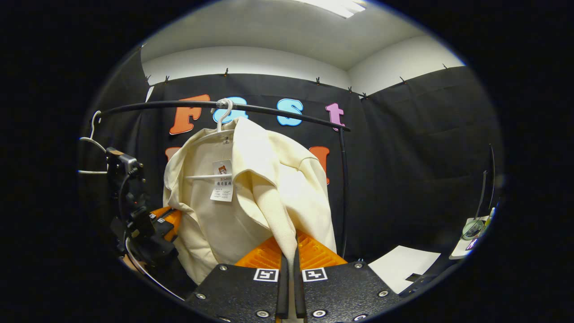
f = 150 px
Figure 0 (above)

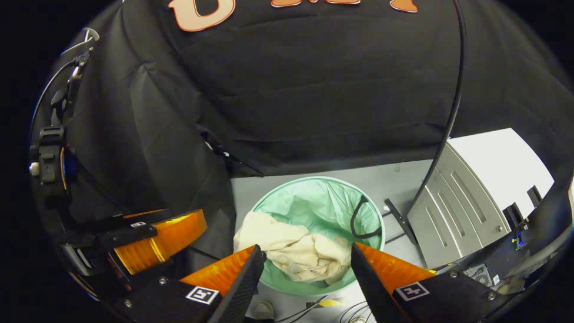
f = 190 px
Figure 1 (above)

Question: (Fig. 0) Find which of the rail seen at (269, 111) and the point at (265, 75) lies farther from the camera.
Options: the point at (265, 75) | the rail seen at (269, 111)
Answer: the point at (265, 75)

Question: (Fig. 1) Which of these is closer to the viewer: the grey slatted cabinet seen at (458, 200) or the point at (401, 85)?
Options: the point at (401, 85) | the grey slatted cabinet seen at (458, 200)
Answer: the grey slatted cabinet seen at (458, 200)

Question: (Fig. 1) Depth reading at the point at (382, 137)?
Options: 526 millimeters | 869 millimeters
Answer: 869 millimeters

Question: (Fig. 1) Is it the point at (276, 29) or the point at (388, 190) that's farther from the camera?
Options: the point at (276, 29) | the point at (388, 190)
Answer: the point at (388, 190)

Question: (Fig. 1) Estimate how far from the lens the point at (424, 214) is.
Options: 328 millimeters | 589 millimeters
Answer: 589 millimeters

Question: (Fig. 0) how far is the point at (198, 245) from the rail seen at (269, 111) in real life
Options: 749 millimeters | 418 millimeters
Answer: 418 millimeters

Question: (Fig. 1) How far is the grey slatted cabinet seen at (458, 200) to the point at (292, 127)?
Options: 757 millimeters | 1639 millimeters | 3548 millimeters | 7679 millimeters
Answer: 757 millimeters

